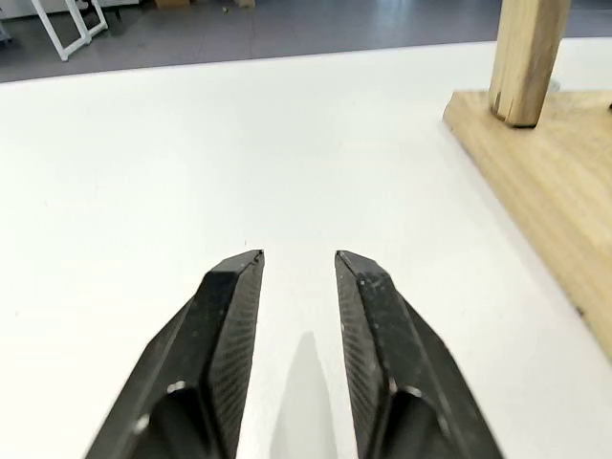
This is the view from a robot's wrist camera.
What distance separates the point at <489, 142> from the camera? No need to be exact.
=> 0.22 metres
What's the depth of the point at <91, 394> in this frame? No need to be exact.
=> 0.13 metres
closest to cam between the point at <510, 214> and the point at <579, 348>?
=> the point at <579, 348>
